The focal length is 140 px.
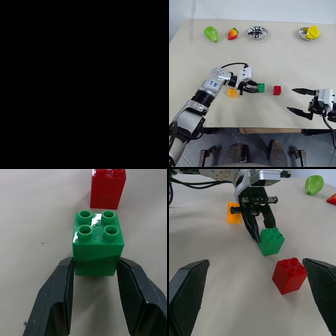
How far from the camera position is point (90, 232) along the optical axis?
8.6 centimetres

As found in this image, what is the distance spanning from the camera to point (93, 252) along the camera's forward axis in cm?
9.2

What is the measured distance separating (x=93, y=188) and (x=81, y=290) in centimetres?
10.8

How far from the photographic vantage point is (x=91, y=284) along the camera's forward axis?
4.26 inches

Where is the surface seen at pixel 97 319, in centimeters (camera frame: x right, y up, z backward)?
(1.0, -4.9, -9.8)

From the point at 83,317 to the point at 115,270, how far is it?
42 mm

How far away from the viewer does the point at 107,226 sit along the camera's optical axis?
0.290ft

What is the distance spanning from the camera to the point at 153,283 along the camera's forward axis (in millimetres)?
65

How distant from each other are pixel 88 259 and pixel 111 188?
0.092 m

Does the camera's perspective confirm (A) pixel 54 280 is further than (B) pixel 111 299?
No

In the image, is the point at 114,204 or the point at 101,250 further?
the point at 114,204

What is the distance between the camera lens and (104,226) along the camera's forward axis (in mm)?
95

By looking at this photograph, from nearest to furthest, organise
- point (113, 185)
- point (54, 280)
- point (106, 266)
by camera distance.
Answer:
point (54, 280)
point (106, 266)
point (113, 185)

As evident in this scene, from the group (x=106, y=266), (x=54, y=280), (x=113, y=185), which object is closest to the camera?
(x=54, y=280)

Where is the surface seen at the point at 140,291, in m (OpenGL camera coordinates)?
(0.026, -0.018, -0.063)

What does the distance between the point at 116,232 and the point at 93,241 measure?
0.016m

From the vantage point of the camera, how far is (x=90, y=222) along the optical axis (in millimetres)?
98

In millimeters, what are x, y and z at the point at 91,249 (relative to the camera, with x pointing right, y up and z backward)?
(5, 2, -90)

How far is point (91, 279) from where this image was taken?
0.360ft

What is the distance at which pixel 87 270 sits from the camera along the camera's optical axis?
10.8 cm

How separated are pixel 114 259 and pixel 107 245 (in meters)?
0.014

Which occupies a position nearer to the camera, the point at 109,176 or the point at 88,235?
the point at 88,235
